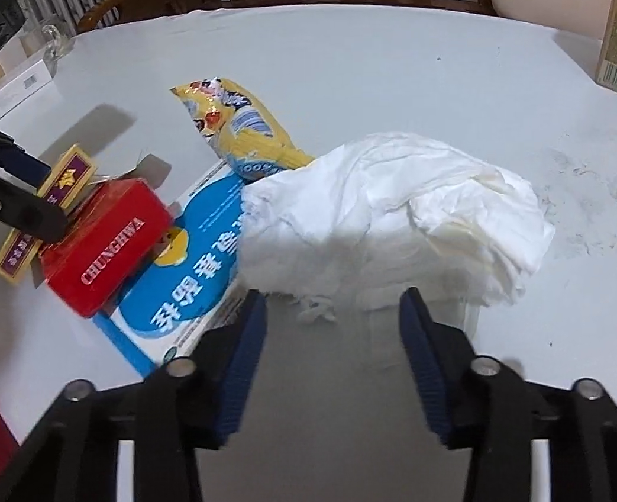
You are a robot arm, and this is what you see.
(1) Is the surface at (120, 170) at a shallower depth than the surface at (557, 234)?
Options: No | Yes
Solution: No
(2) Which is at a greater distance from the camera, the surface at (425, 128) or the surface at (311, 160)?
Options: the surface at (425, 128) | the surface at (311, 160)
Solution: the surface at (425, 128)
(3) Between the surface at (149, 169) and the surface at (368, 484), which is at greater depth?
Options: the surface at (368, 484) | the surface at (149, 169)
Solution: the surface at (149, 169)
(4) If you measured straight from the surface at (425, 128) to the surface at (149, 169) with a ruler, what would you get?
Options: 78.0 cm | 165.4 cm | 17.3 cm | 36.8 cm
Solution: 17.3 cm
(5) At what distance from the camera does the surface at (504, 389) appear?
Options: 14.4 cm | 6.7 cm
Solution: 6.7 cm
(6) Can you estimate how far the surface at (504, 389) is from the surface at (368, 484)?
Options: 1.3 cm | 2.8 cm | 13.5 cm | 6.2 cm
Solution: 6.2 cm
